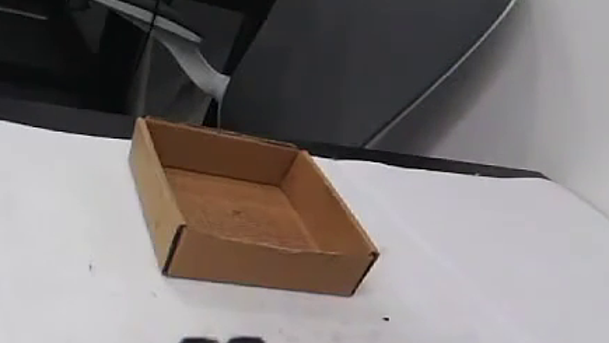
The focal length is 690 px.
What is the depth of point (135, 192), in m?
0.509
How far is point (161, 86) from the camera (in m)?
1.975
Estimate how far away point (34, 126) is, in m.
0.542
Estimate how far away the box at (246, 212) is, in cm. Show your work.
Real size ≈ 16.8 cm
Edge pixels: (138, 193), (367, 234)
Apparent size = √((367 − 138)² + (234 − 193)²) = 233 px
Depth = focal length × real size / apparent size = 690 × 16.8 / 233 = 49.8 cm
